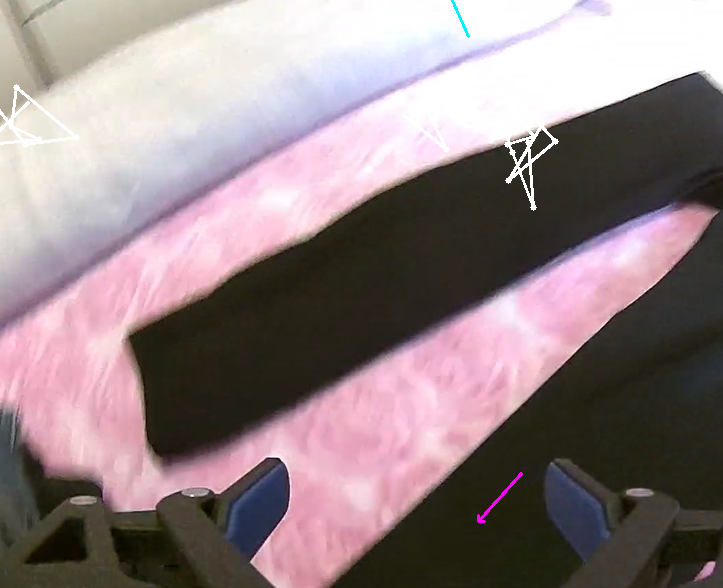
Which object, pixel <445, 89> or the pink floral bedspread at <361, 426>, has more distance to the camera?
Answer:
Pixel <445, 89>
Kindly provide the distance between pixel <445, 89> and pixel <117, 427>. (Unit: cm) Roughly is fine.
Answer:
Around 65cm
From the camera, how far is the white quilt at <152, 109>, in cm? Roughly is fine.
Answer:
Around 68cm
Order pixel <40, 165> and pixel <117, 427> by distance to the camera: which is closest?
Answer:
Pixel <117, 427>
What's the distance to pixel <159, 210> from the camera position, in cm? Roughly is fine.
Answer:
Around 67cm
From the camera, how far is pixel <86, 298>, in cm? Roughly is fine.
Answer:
Around 61cm
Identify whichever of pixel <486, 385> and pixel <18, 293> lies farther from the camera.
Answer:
Pixel <18, 293>
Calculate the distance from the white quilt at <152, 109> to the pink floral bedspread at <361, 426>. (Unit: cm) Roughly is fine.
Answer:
Around 55cm
